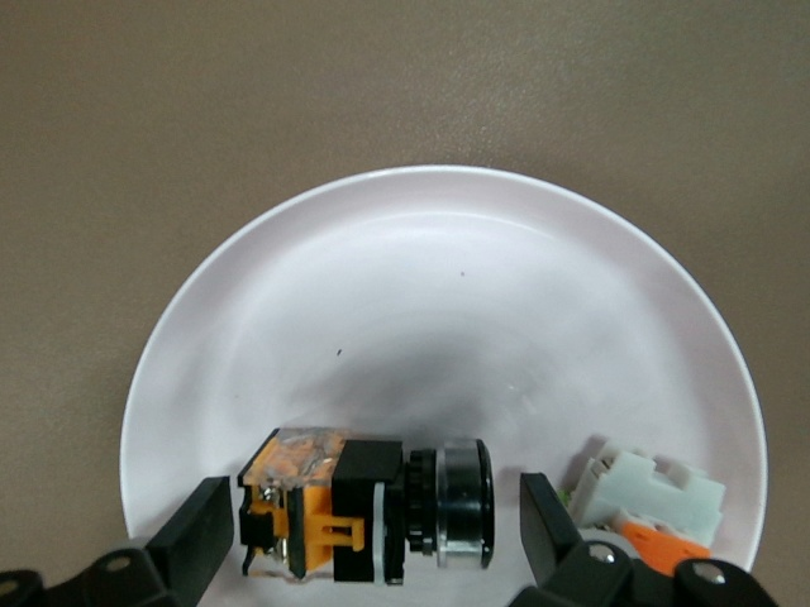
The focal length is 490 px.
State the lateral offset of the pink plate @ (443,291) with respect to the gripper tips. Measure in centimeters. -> Right 2.2cm
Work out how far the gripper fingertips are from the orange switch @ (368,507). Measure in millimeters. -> 39mm
